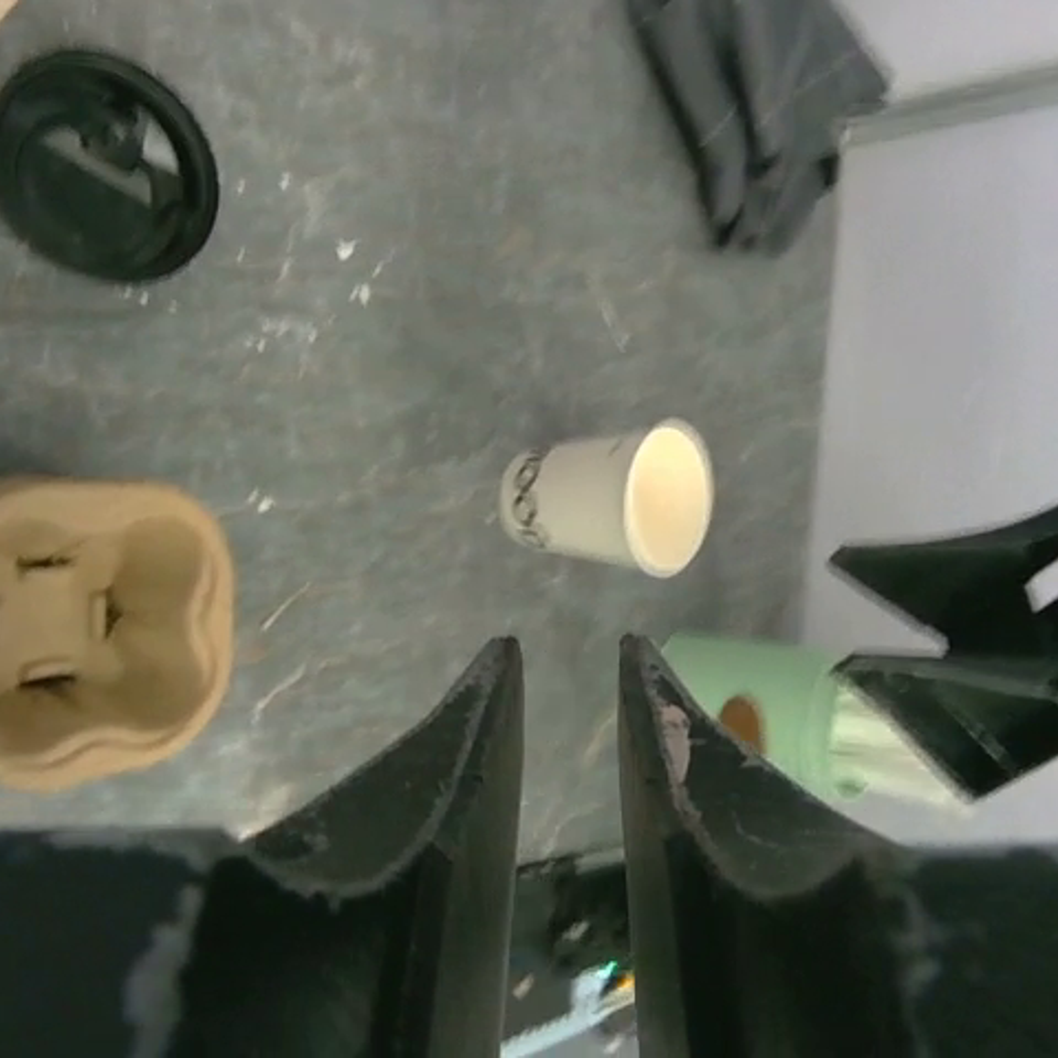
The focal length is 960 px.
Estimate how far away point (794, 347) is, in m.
0.922
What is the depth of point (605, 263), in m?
0.682
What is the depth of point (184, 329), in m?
0.436
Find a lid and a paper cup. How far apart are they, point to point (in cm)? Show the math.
Lid: pixel (100, 175), depth ≈ 39.9 cm
Paper cup: pixel (607, 497), depth ≈ 54.1 cm
Gap in the image plane ≈ 25.4 cm
Depth gap = 54.1 − 39.9 = 14.2 cm
Total distance = √(gap in the image plane² + depth gap²) = √(25.4² + 14.2²) = 29.1 cm
